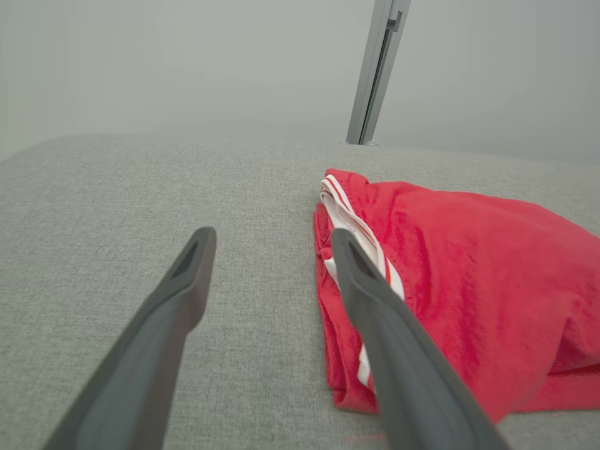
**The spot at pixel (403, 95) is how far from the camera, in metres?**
0.665 m.

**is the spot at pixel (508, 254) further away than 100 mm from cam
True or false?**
True.

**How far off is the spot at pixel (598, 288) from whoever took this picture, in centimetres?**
17.4 cm.

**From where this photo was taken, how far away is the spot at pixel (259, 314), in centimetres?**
18.5 cm.

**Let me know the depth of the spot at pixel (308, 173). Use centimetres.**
32.1 cm.

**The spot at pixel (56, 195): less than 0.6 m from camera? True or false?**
True.

